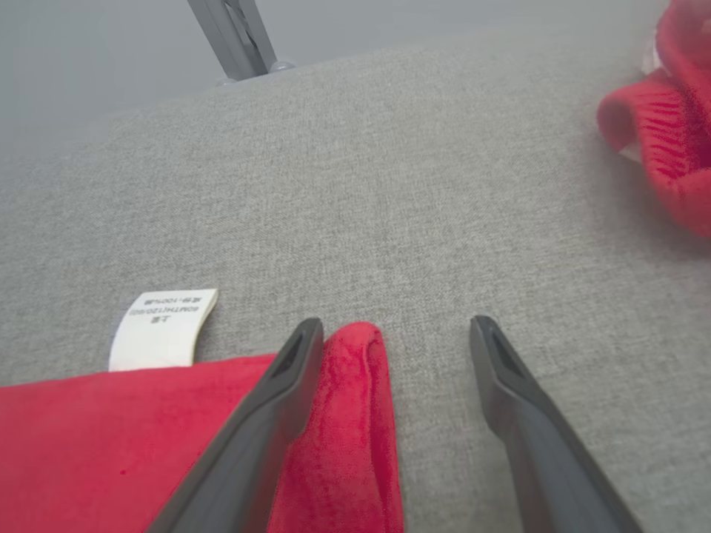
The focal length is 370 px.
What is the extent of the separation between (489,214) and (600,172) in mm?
47

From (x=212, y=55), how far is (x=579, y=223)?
51.7cm

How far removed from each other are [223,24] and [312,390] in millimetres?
517

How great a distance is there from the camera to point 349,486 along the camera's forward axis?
8.3 centimetres

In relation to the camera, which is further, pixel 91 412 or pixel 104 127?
pixel 104 127

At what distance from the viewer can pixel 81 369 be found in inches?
4.91

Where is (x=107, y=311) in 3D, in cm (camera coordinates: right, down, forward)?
(-8.8, 1.6, 13.8)

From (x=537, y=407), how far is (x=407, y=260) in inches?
2.52

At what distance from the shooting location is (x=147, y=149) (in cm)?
20.3

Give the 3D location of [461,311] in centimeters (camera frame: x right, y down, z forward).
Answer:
(3.2, 1.4, 10.8)

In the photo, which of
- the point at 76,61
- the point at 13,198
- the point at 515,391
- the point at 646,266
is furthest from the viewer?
the point at 76,61

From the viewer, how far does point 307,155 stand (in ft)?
0.555

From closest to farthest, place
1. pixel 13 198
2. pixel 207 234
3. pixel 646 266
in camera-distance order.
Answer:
pixel 646 266
pixel 207 234
pixel 13 198

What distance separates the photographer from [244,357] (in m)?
0.111

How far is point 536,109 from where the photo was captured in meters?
0.158

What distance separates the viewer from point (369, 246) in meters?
0.129

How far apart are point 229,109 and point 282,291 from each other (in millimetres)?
140

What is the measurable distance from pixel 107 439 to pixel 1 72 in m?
0.601

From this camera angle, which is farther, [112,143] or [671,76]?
[112,143]

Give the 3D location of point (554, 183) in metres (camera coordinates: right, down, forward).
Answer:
(0.074, -0.031, 0.130)

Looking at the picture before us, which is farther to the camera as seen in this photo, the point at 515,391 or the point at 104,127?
the point at 104,127

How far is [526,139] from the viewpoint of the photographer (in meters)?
0.147

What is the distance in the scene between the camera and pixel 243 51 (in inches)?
19.26
